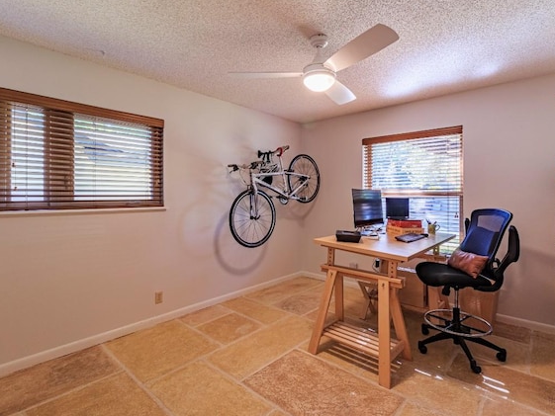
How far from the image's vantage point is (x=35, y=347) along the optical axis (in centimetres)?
235

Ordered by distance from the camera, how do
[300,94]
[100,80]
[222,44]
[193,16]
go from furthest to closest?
[300,94] → [100,80] → [222,44] → [193,16]

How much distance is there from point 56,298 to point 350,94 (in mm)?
2915

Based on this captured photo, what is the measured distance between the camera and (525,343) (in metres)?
2.40

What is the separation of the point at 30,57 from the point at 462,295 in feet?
14.0

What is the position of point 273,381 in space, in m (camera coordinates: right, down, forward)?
(-0.02, 1.21, 2.01)

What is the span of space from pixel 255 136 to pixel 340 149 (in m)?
1.25

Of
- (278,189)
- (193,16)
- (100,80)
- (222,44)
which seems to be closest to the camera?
(193,16)

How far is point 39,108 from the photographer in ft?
7.77

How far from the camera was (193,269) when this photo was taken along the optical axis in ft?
10.9

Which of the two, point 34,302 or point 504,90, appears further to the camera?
point 504,90

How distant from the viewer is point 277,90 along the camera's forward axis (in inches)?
125

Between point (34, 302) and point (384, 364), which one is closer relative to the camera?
point (384, 364)

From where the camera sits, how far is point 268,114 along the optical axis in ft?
13.5

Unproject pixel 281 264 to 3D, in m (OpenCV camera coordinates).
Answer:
(0.07, 0.85, 4.37)

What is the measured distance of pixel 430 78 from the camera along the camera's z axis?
275cm

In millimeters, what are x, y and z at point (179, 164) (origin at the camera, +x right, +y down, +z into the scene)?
(-1051, -472, 3180)

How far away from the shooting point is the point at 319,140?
4428 mm

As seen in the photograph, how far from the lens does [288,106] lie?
3.73 metres

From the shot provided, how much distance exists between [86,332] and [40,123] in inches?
70.0

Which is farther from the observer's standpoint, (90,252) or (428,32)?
(90,252)

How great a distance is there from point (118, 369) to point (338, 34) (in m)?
2.96

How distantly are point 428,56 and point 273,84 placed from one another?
1468 mm
